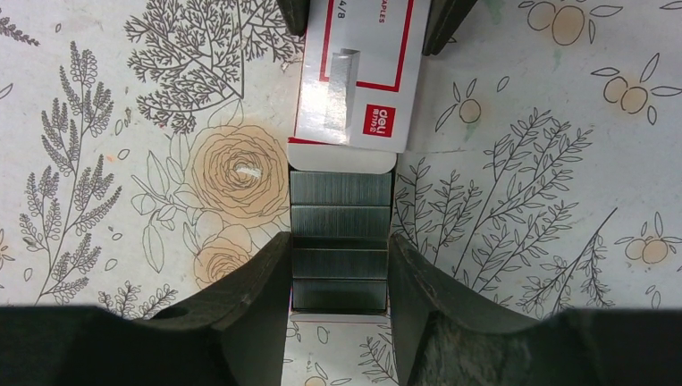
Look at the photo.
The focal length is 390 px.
What's the camera's distance to the point at column 336, row 96?
A. 12.8cm B. 80.9cm C. 23.7cm D. 43.8cm
A. 12.8cm

Tell me the distance between the point at column 54, row 65 and the point at column 336, row 96.
A. 2.5cm B. 5.1cm C. 10.6cm
C. 10.6cm

Which is nearer to the camera, would you say: the point at column 277, row 315 or the point at column 586, row 170?
A. the point at column 277, row 315 B. the point at column 586, row 170
A. the point at column 277, row 315

depth of the point at column 288, row 91
A. 14.1cm B. 9.6cm
A. 14.1cm

